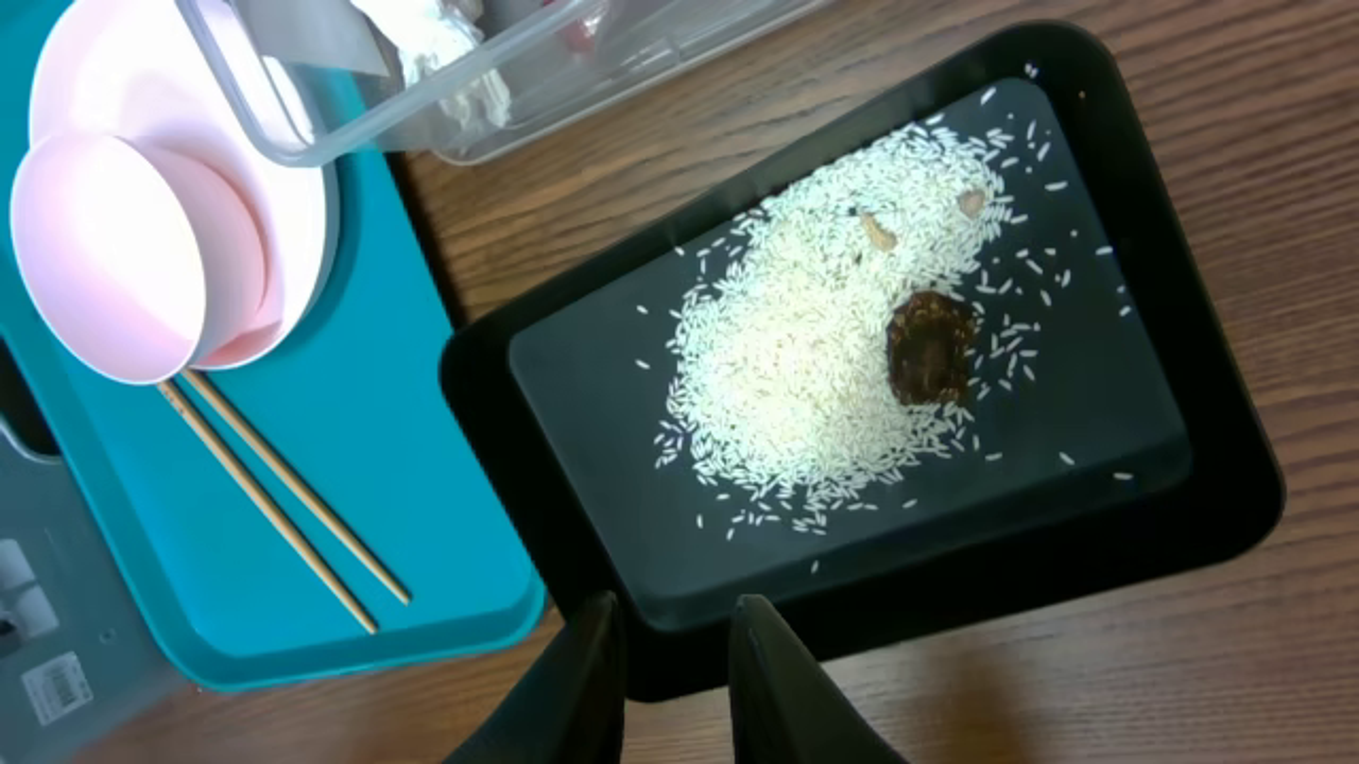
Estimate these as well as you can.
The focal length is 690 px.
Nudging the white plate near (124, 83) so it sits further from the image's vertical centre line means moving it which way, right or left?
A: left
B: right
A

Trimming one side off the image so that the white plate near (124, 83) stays in, which side goes, the left or right?
A: right
B: left
A

